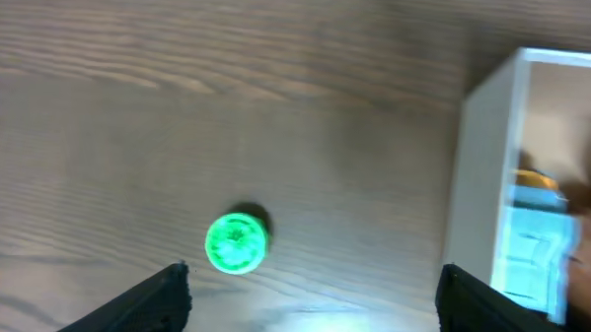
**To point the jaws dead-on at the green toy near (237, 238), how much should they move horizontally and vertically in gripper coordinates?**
left by 0.061 metres and down by 0.103 metres

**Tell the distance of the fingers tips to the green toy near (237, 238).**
approx. 0.192 metres

